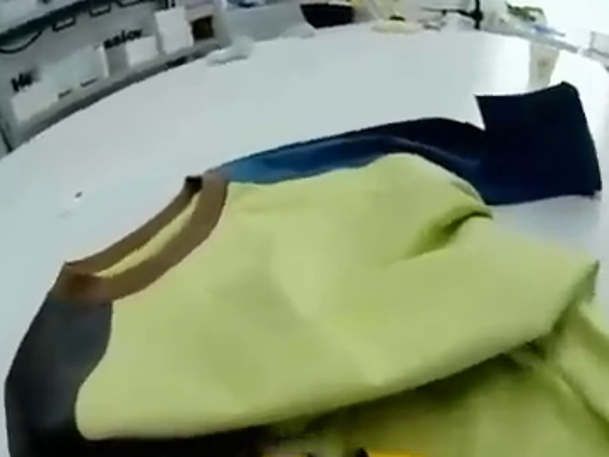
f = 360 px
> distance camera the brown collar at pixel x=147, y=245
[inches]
8.7
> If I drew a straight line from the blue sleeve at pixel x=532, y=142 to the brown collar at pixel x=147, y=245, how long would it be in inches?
11.3
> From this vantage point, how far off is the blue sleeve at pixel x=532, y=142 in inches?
9.3
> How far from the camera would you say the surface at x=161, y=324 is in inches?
6.6
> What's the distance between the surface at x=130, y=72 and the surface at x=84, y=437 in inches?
90.3
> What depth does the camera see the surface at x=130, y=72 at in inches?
74.6
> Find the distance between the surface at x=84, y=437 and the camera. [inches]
4.1
